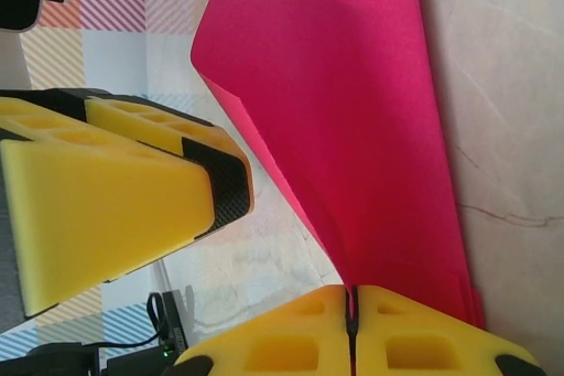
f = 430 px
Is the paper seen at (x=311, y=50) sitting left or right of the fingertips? For the paper seen at (x=311, y=50), it's left.
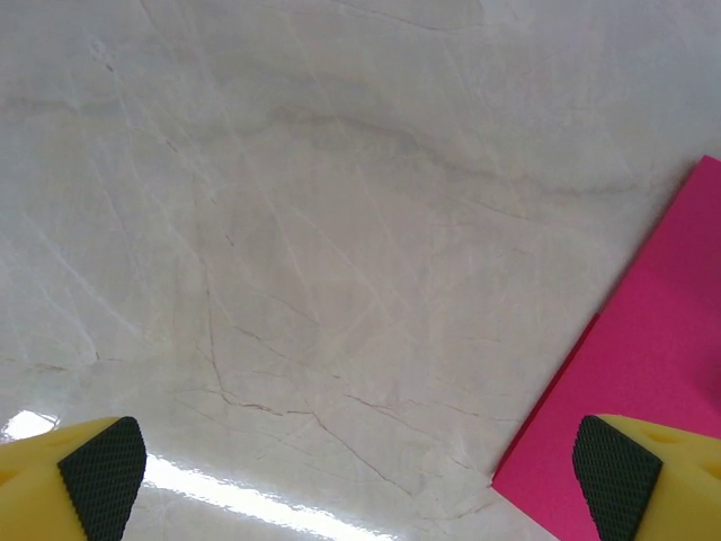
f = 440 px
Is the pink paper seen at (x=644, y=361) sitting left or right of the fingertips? For the pink paper seen at (x=644, y=361), it's right.
